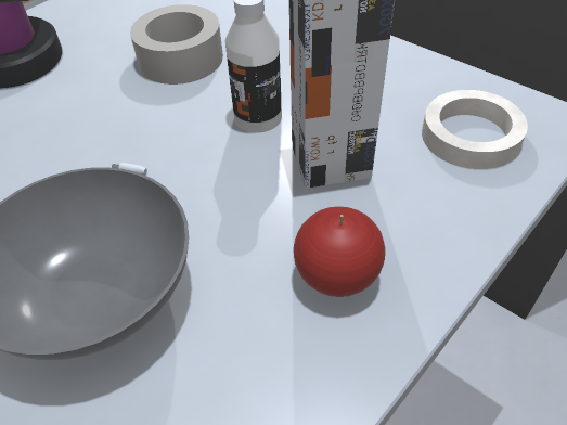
Input: Depth estimate for the surface at (65,268), please.
Output: 50.8cm
Input: Estimate the distance between the camera and the bowl @ (71,263).
Output: 51.1cm
Input: does the surface at (121,338) sit closer to the lens than the surface at (177,69) does
Output: yes
Input: What is the direct line distance between the bottle @ (254,65) and the bowl @ (71,263)?
Output: 27.0cm
Input: Figure out whether the bottle @ (254,65) or the surface at (402,77) is nearer the camera.
Output: the bottle @ (254,65)
Input: Estimate the camera's range to the surface at (477,163).
Output: 58.0cm
Input: How far back from the lens is the surface at (127,366)?
Output: 44.3cm
